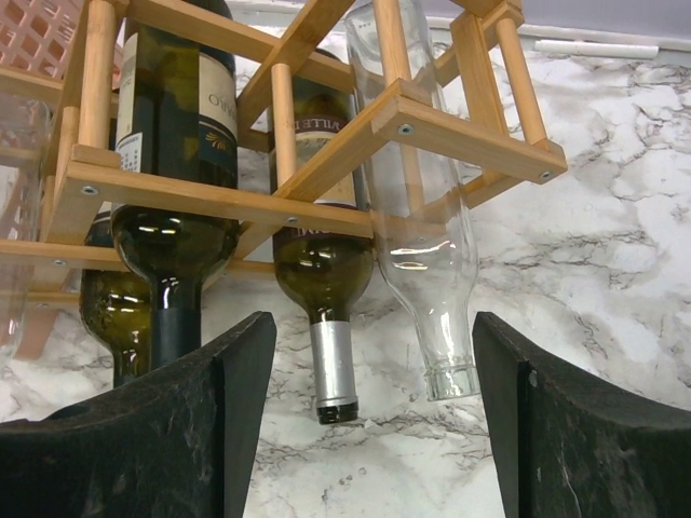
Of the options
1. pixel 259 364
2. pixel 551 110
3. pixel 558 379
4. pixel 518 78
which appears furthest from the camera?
pixel 551 110

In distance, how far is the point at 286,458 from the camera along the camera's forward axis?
39.6 centimetres

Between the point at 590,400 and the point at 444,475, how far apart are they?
32.9 cm

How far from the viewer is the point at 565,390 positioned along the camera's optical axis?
79mm

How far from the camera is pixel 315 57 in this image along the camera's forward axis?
0.33 metres

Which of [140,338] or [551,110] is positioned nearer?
[140,338]

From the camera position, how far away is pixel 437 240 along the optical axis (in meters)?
0.26

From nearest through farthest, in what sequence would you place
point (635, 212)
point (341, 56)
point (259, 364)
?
1. point (259, 364)
2. point (635, 212)
3. point (341, 56)

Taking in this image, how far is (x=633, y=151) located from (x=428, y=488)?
0.35m

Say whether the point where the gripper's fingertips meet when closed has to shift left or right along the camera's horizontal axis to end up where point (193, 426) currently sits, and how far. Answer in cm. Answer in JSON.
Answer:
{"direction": "left", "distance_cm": 3.8}

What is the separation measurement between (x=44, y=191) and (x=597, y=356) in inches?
18.02

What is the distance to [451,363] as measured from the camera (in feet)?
0.82

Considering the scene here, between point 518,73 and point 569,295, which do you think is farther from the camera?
point 569,295

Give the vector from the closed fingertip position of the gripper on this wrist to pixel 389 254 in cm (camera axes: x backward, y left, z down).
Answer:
(-12.3, -1.6, -2.3)

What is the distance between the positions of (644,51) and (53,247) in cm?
53.7

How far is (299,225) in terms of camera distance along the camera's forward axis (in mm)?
292

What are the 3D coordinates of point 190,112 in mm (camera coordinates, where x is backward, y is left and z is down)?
(-300, 95, -90)

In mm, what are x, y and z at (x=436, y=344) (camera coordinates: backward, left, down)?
(-256, -51, 47)

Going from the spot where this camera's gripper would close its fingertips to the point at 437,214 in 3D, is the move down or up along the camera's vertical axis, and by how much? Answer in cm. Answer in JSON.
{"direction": "up", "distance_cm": 4.5}

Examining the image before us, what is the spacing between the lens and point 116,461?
6.6cm

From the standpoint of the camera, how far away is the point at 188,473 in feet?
0.29

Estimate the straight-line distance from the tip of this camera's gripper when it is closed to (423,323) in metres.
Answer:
0.12

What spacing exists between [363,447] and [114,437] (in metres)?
0.35

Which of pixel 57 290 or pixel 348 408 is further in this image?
pixel 57 290

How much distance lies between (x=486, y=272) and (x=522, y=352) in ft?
1.04

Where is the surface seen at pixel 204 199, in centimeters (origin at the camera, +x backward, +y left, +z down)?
(-25.1, 7.2, -3.1)

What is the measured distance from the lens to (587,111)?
0.43 m
